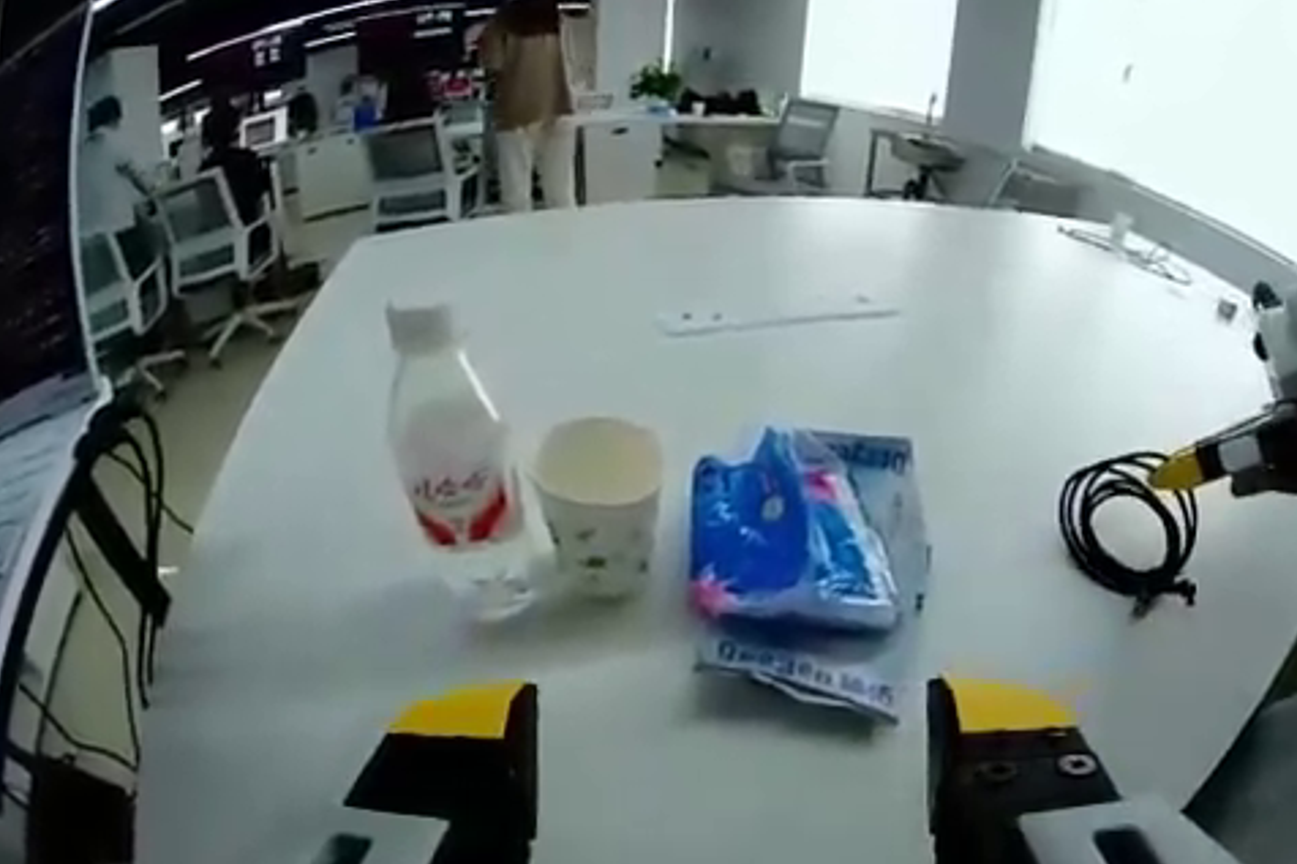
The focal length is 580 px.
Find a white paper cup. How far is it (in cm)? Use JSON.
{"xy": [595, 505], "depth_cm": 25.1}
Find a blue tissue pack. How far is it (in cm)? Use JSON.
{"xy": [797, 541], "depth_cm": 28.7}
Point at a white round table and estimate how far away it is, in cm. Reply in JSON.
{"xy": [745, 794], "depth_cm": 21.3}
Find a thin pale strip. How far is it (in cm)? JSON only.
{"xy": [777, 314], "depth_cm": 62.3}
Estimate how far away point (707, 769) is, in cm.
22.2
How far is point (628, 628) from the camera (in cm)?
28.4
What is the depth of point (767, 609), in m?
0.262
